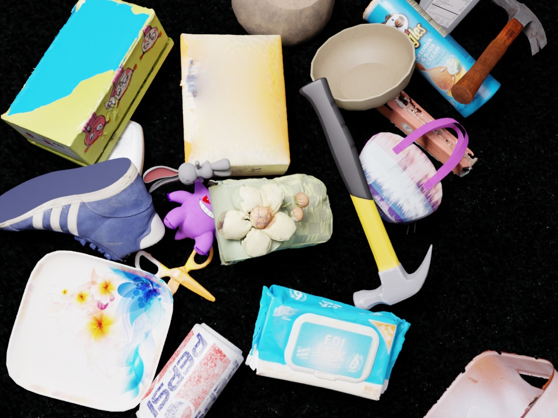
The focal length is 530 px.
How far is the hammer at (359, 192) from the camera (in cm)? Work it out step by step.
Edge pixels: (324, 78), (381, 303)
Actual span parallel to the image plane ~ 31.6 cm
Apparent span = sqrt((381 - 324)**2 + (303 - 78)**2) = 232 px
Distance = focal length * actual span / apparent span = 530 * 31.6 / 232 = 72.2 cm
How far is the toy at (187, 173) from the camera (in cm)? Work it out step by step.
Edge pixels: (143, 180), (230, 163)
Actual span parallel to the image plane ~ 11.4 cm
Apparent span = sqrt((230 - 143)**2 + (180 - 163)**2) = 89 px
Distance = focal length * actual span / apparent span = 530 * 11.4 / 89 = 67.9 cm
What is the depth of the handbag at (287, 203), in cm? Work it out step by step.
Edge pixels: (214, 225), (330, 207)
Actual span parallel to the image plane ~ 15.6 cm
Apparent span = sqrt((330 - 214)**2 + (225 - 207)**2) = 117 px
Distance = focal length * actual span / apparent span = 530 * 15.6 / 117 = 70.7 cm
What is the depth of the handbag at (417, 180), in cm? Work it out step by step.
Edge pixels: (359, 154), (464, 154)
Actual span parallel to the image plane ~ 15.1 cm
Apparent span = 464 - 359 = 105 px
Distance = focal length * actual span / apparent span = 530 * 15.1 / 105 = 76.2 cm
